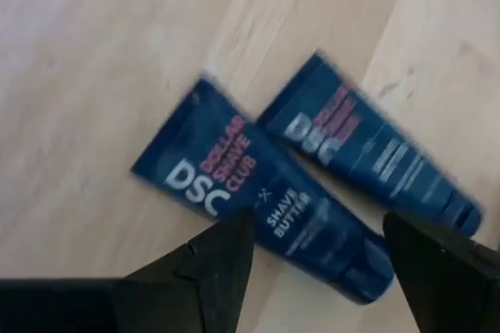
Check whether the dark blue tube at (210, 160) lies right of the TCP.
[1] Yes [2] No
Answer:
2
